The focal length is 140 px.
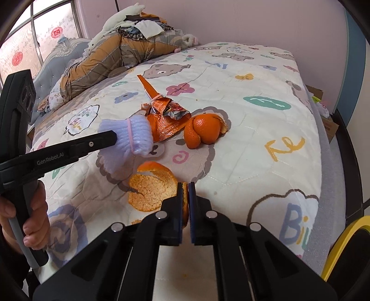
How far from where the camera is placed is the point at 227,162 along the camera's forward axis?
0.562ft

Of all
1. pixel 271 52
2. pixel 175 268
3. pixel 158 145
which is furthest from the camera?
pixel 271 52

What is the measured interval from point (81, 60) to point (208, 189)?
4.924ft

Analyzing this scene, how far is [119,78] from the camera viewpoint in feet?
2.38

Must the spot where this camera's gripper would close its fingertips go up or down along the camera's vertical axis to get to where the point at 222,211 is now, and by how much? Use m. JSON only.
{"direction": "down", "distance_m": 0.024}

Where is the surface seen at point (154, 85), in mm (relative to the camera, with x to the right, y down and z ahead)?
(-103, -213, 427)

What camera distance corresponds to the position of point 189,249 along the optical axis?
4.22 inches

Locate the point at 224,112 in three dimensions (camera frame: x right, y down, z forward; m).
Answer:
(0.068, -0.065, 0.238)

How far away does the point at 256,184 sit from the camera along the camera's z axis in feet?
0.46

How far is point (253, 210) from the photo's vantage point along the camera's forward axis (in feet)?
0.39

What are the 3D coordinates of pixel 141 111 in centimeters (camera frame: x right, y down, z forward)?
(-10.3, -9.0, 31.0)

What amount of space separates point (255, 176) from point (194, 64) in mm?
553

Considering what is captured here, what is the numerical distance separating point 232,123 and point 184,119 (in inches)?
3.05

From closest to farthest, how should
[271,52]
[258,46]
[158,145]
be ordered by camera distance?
[158,145] → [271,52] → [258,46]

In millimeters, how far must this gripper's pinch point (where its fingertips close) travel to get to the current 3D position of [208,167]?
53

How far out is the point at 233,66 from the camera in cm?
45.7

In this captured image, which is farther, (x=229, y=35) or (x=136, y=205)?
(x=229, y=35)

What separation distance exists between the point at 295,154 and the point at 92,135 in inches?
10.26

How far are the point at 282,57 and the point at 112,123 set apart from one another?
102.5 cm

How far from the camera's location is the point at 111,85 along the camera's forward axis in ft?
1.98

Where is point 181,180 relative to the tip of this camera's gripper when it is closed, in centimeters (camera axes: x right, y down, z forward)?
(-0.6, -0.1, 3.8)

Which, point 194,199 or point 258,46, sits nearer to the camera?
point 194,199

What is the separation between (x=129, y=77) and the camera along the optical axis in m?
0.61

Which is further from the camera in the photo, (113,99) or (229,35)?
(229,35)

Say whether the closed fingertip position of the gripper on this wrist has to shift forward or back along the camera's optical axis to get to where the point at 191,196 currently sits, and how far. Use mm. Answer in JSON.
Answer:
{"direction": "back", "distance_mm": 28}

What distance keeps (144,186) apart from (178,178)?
0.05m

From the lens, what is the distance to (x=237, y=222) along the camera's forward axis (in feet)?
0.38
